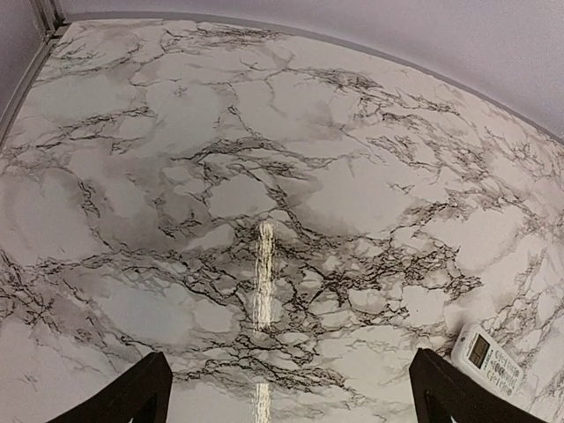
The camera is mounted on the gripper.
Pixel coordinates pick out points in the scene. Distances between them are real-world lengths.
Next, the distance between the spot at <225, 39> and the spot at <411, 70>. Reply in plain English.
About 10.8 inches, straight-line.
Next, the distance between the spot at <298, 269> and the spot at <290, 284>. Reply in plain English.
About 0.6 inches, straight-line.
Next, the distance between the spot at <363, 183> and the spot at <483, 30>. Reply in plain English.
About 13.7 inches, straight-line.
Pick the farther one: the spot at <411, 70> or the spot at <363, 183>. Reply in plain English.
The spot at <411, 70> lies farther out.
